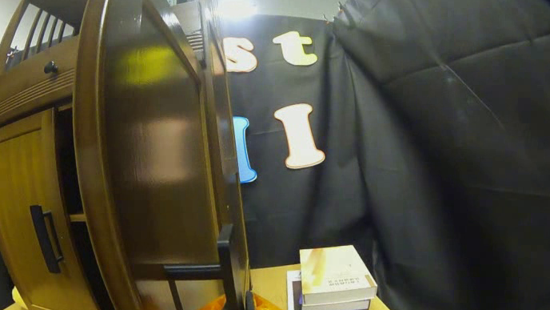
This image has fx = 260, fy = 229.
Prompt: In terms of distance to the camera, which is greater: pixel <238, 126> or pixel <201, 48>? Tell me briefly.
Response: pixel <238, 126>

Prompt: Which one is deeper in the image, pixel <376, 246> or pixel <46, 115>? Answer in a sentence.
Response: It's pixel <376, 246>.

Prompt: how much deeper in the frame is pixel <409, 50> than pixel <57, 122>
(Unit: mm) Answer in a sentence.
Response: Depth difference is 415 millimetres.

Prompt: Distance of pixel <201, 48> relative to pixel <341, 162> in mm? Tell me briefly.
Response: Best guess: 852 millimetres.

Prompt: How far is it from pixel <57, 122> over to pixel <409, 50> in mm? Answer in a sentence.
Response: That's roughly 1025 millimetres.

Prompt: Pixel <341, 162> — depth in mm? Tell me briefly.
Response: 1075 millimetres.

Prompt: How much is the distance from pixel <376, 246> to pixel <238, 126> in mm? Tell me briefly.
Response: Roughly 786 millimetres.

